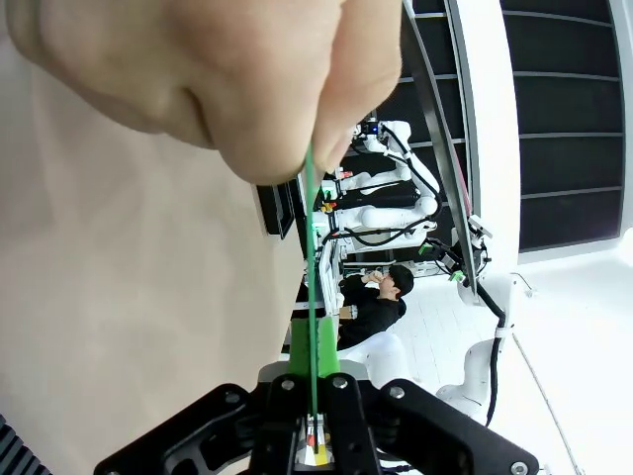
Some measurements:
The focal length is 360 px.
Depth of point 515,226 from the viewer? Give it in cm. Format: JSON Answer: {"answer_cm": 435}
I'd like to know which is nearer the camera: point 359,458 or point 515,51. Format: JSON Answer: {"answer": "point 359,458"}
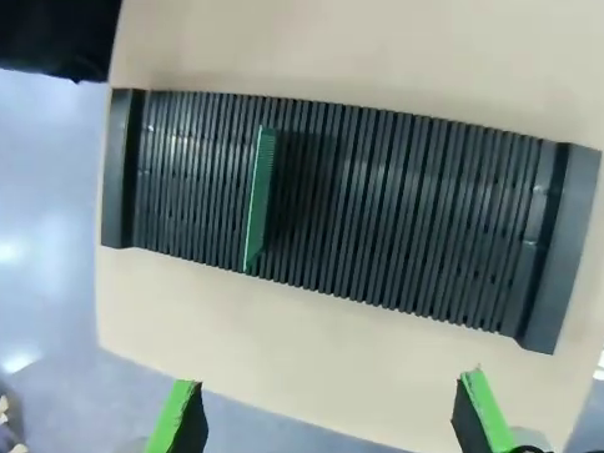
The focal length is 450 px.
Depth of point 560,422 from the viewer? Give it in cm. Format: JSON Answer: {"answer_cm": 38}
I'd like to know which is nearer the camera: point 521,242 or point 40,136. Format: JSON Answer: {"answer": "point 521,242"}
